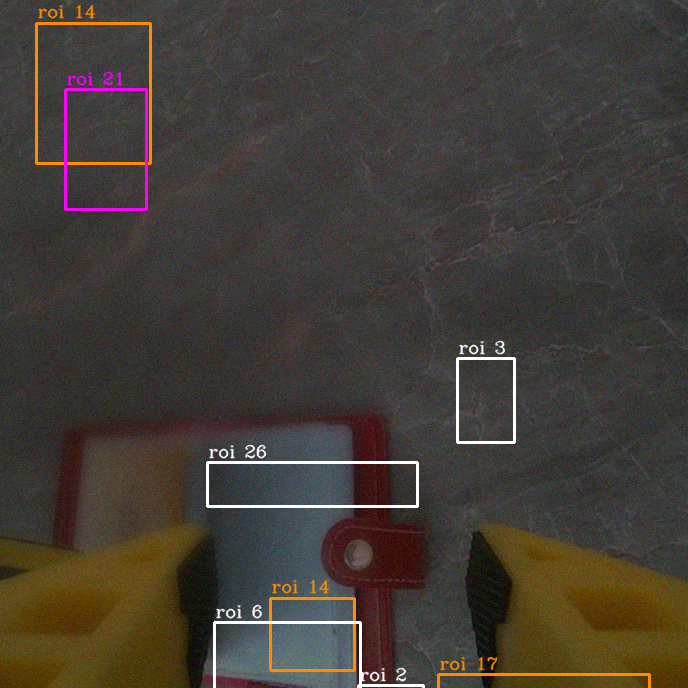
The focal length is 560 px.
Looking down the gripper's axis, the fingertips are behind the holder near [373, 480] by 99 millimeters.
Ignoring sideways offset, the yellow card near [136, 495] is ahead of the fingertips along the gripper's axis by 122 millimeters.
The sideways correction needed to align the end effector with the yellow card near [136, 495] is 90 millimeters left.
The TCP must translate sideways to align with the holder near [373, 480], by 12 millimeters right.
